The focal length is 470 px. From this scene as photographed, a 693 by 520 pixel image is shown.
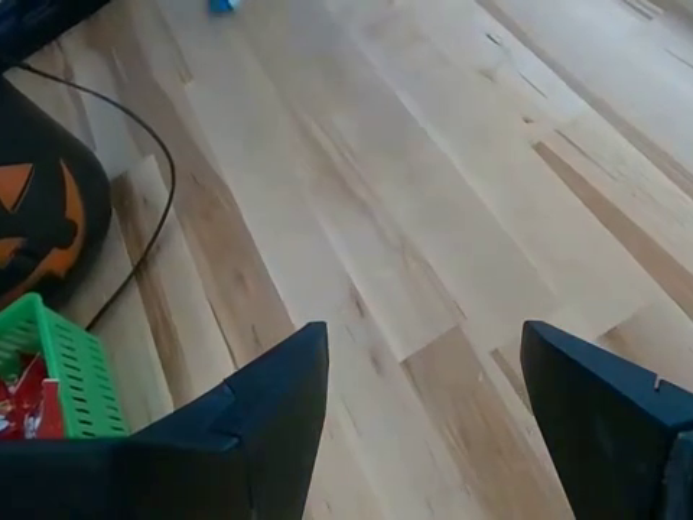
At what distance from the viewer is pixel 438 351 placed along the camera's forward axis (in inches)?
9.78

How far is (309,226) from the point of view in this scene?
1.009 ft

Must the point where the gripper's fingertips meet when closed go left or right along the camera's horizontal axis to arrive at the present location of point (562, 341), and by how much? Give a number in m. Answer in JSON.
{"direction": "right", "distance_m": 0.022}

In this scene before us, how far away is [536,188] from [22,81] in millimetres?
502

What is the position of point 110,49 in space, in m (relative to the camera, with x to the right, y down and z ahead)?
(-0.220, -0.197, 0.460)

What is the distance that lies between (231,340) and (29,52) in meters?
0.413

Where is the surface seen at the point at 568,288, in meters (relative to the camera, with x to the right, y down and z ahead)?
(0.117, 0.015, 0.237)

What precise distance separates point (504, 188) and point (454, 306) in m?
0.078

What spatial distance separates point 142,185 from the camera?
37.4 cm

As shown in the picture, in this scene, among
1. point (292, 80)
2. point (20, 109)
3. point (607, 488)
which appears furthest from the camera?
point (292, 80)

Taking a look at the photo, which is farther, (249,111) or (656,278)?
(249,111)

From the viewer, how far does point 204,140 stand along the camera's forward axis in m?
0.370

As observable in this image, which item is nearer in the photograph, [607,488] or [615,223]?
[607,488]

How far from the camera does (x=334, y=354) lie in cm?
26.8

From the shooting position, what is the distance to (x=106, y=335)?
1.085 ft

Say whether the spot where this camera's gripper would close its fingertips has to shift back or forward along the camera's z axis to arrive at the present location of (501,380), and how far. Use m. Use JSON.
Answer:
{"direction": "forward", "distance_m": 0.124}

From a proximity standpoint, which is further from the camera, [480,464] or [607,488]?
[480,464]

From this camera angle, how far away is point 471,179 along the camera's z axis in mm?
279

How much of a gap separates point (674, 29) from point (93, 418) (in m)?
0.410

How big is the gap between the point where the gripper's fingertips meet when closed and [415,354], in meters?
0.149

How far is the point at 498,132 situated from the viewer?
285 millimetres

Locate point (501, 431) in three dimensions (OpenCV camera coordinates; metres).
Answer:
(0.076, 0.084, 0.223)

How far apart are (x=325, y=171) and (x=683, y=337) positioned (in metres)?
0.229

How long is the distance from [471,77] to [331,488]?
10.46 inches

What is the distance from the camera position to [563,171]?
0.261 metres

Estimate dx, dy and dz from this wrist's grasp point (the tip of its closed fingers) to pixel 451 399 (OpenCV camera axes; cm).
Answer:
(3.3, 5.3, 12.9)

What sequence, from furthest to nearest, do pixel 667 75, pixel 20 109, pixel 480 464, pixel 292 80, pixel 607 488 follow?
pixel 292 80 > pixel 20 109 > pixel 667 75 > pixel 480 464 > pixel 607 488
